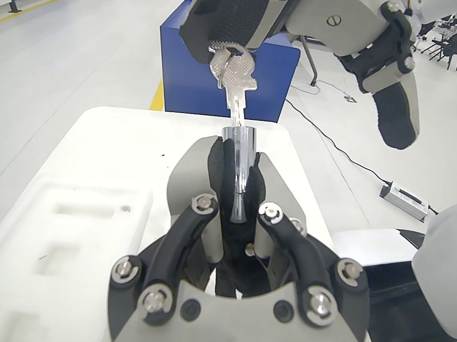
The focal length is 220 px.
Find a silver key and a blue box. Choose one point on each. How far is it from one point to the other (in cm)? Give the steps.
Silver key: at (235, 79), depth ≈ 13.4 cm
Blue box: at (187, 63), depth ≈ 64.1 cm
Difference across the image ≈ 27.5 cm
Depth difference = 64.1 − 13.4 = 50.7 cm
Straight-line distance = √(difference across the image² + depth difference²) = √(27.5² + 50.7²) = 57.7 cm
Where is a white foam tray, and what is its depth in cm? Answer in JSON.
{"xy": [49, 231], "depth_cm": 32.5}
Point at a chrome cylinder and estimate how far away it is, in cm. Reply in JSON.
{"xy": [237, 168], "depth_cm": 11.0}
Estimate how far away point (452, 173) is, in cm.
175.5
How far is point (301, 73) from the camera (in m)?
2.767
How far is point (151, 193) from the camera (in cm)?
42.6
